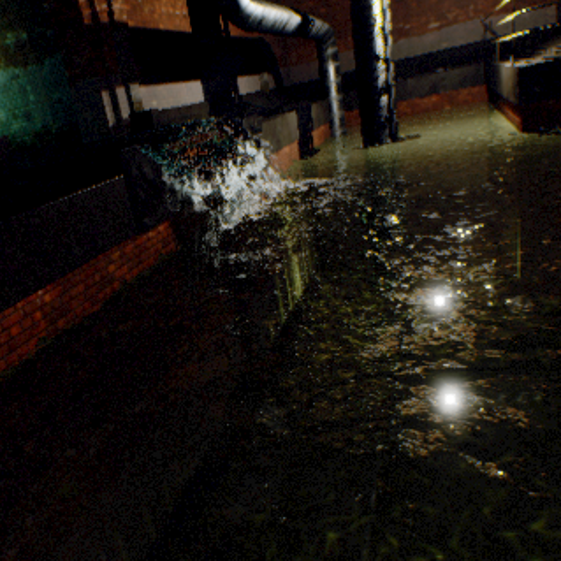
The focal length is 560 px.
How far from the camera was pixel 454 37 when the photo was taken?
2323cm

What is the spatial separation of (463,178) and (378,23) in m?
9.47

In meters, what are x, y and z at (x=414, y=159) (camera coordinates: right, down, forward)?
(4.69, -4.32, 22.64)

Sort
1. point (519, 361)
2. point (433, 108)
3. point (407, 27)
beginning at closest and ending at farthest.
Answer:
point (519, 361), point (433, 108), point (407, 27)

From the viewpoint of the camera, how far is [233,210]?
10061mm

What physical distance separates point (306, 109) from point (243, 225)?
6.79m

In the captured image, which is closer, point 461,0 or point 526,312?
point 526,312

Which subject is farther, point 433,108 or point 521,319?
point 433,108

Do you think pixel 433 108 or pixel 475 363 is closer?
pixel 475 363

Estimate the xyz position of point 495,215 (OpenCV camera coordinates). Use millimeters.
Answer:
(6297, -1825, 18854)

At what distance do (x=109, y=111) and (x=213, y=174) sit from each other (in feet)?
9.02

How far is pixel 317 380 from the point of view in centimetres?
1117

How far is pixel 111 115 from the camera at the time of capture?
10.8 metres

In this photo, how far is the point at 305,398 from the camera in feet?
34.6

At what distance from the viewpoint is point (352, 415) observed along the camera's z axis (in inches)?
404

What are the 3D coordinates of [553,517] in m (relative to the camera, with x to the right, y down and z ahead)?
(3.51, 3.18, 7.86)

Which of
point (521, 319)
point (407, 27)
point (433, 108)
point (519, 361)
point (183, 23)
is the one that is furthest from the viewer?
point (407, 27)

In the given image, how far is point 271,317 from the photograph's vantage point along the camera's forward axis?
1202 centimetres

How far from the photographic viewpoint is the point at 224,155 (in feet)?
31.7

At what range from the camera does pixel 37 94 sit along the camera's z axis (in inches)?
453

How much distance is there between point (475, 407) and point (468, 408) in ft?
0.41

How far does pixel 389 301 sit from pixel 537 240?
3.79 m

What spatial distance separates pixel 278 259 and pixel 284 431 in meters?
4.52
